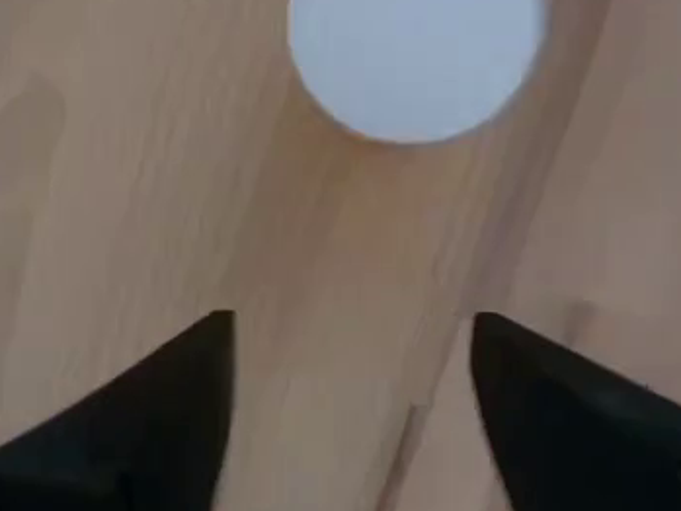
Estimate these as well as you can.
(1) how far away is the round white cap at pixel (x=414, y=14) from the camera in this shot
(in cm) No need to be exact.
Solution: The camera is 10cm from the round white cap at pixel (x=414, y=14).
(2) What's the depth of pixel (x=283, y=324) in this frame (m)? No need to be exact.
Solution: Around 0.18m.
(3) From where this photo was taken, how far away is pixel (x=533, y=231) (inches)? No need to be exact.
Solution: It's roughly 13in from the lens.
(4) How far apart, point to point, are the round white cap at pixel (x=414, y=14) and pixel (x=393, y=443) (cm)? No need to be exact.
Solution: It's about 28cm.
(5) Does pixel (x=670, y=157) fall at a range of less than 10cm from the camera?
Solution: No
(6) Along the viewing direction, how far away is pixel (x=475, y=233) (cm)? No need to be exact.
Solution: Roughly 33cm from the viewpoint.
